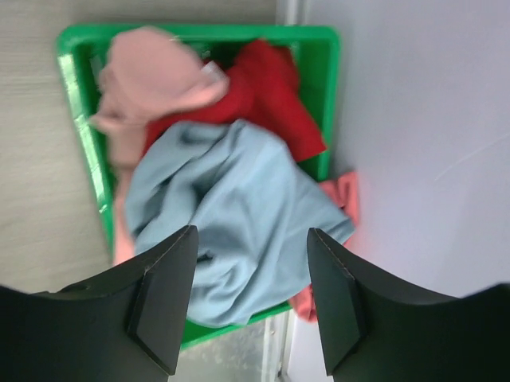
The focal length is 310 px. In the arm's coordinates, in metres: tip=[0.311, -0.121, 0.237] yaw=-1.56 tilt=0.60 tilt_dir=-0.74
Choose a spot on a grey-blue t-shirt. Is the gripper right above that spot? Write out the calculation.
Grey-blue t-shirt: at (232, 210)
Going straight down, the gripper lands at: (200, 167)
Error right in the image ≈ 0.034 m
Error up in the image ≈ -0.057 m
Image right, in the arm's axes = (cos(yaw), sin(yaw)) = (cos(-1.56), sin(-1.56)) = (0.011, -1.000)
Image up, in the arm's axes = (-sin(yaw), cos(yaw)) = (1.000, 0.011)
Move = error right × image right + error up × image up = 0.034 × (0.011, -1.000) + (-0.057) × (1.000, 0.011) = (-0.057, -0.035) m
New position = tip + move = (0.311, -0.121) + (-0.057, -0.035) = (0.254, -0.156) m
Length of the move = √((-0.057)² + (-0.035)²) = 0.067 m
Lined up (within 0.02 m)? 0.067 ≥ 0.02, so no
